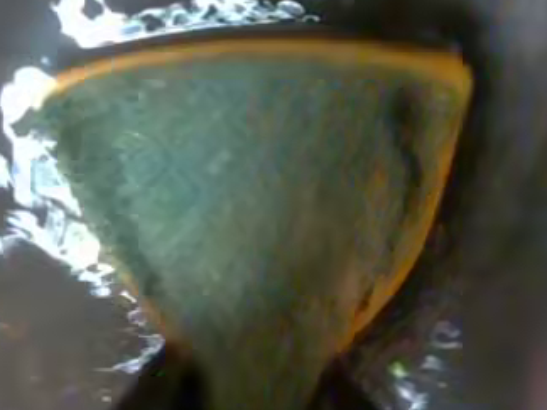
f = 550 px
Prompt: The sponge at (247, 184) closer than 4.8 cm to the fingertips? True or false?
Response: true

